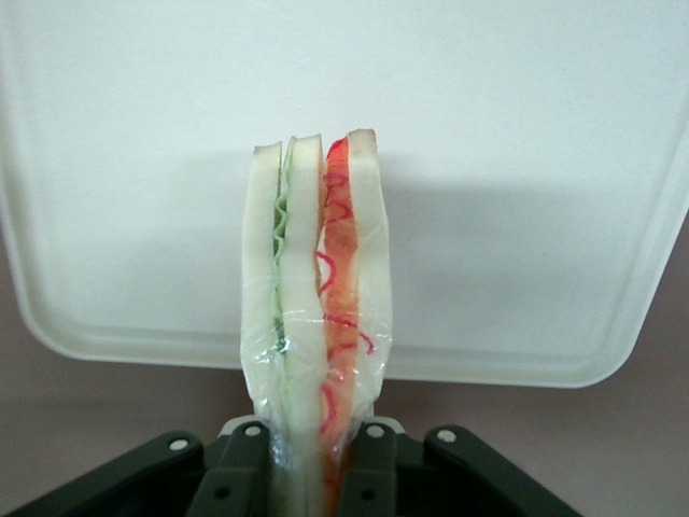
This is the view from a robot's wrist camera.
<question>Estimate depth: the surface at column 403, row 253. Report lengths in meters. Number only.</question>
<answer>0.252</answer>
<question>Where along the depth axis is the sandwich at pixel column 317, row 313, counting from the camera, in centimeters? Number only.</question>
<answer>11.6</answer>
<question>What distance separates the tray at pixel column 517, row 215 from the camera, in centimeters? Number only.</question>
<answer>24.5</answer>
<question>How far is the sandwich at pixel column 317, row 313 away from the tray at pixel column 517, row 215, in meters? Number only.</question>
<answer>0.174</answer>
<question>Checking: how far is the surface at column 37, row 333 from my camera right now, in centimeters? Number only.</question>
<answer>26.2</answer>
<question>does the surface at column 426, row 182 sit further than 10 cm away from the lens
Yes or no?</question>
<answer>Yes.</answer>
